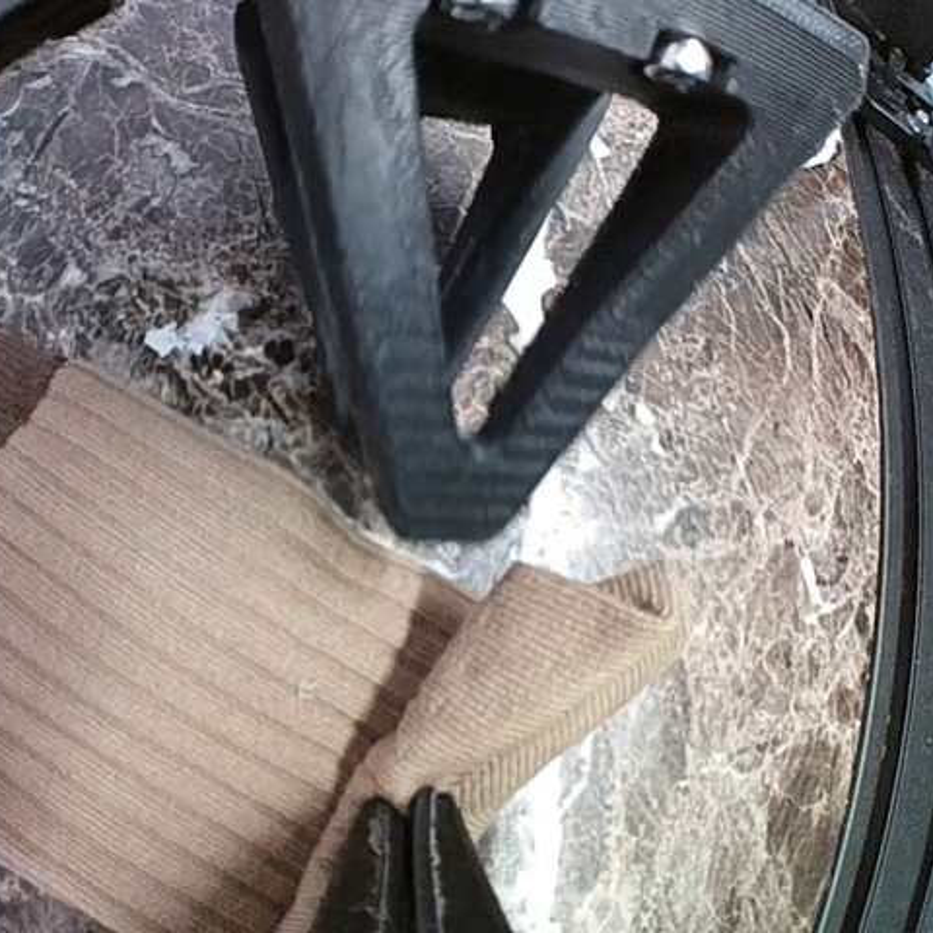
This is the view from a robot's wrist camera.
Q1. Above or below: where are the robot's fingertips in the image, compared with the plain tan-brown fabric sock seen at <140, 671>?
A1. Below.

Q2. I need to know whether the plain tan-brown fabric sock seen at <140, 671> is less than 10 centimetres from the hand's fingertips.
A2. Yes.

